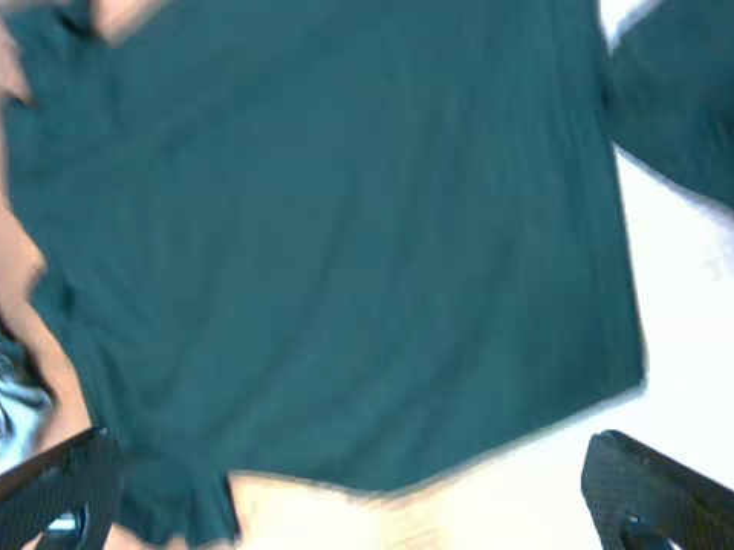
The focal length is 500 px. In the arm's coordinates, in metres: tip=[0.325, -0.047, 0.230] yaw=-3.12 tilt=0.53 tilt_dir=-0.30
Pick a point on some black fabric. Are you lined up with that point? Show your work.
Black fabric: pixel (725, 98)
Where the gripper would land: (549, 239)
Gap right in the image ≈ 0.072 m
Gap up in the image ≈ 0.077 m
Image right, in the arm's axes = (cos(yaw), sin(yaw)) = (cos(-3.12), sin(-3.12)) = (-1.000, -0.022)
Image up, in the arm's axes = (-sin(yaw), cos(yaw)) = (0.022, -1.000)
Move = gap right × image right + gap up × image up = 0.072 × (-1.000, -0.022) + 0.077 × (0.022, -1.000) = (-0.070, -0.079) m
Goal = tip + move = (0.325, -0.047) + (-0.070, -0.079) = (0.255, -0.126) m
Length of the move = √((-0.070)² + (-0.079)²) = 0.106 m
Lined up (within 0.02 m)? 0.106 ≥ 0.02, so no
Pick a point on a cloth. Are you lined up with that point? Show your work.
Cloth: pixel (317, 207)
Where the gripper would land: (549, 239)
Gap right in the image ≈ -0.166 m
Gap up in the image ≈ 0.009 m
Image right, in the arm's axes = (cos(yaw), sin(yaw)) = (cos(-3.12), sin(-3.12)) = (-1.000, -0.022)
Image up, in the arm's axes = (-sin(yaw), cos(yaw)) = (0.022, -1.000)
Move = gap right × image right + gap up × image up = -0.166 × (-1.000, -0.022) + 0.009 × (0.022, -1.000) = (0.166, -0.005) m
Goal = tip + move = (0.325, -0.047) + (0.166, -0.005) = (0.491, -0.052) m
Length of the move = √(0.166² + (-0.005)²) = 0.166 m
Lined up (within 0.02 m)? 0.166 ≥ 0.02, so no
